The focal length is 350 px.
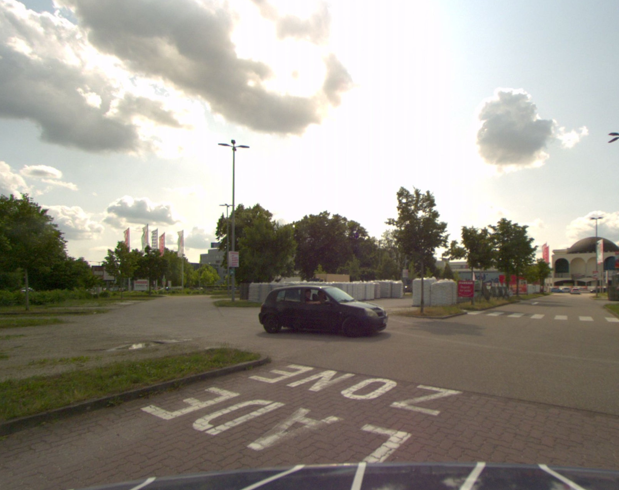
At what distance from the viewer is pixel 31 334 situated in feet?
40.5

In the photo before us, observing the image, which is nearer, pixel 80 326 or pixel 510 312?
pixel 80 326

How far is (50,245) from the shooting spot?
67.7 feet

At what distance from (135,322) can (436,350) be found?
13.1 m

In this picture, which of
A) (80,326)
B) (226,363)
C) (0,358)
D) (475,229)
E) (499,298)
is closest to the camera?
(226,363)

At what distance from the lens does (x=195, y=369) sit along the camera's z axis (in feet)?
20.3

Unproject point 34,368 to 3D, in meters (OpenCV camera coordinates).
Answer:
(-4.97, 2.33, 7.13)

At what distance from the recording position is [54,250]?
21210 millimetres

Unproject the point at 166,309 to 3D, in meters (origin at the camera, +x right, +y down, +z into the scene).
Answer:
(-9.42, 4.51, 25.38)

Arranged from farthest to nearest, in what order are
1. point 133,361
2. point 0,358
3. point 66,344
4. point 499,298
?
1. point 499,298
2. point 66,344
3. point 0,358
4. point 133,361

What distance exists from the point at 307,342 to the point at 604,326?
12137 mm

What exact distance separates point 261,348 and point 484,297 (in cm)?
2174

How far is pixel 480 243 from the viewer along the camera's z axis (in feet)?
68.1

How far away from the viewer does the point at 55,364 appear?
739cm

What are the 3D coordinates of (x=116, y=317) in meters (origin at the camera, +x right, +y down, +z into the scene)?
(-9.31, 3.71, 18.88)

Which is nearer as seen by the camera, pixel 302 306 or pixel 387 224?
pixel 302 306

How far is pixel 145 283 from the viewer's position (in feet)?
229

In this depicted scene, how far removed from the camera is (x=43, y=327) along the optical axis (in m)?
13.8

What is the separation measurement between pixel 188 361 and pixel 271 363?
1.50 meters

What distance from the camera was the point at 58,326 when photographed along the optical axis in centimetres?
1433

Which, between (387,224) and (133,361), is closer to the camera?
(133,361)

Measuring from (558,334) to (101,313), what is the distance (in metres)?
21.8

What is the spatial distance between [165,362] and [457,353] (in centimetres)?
622
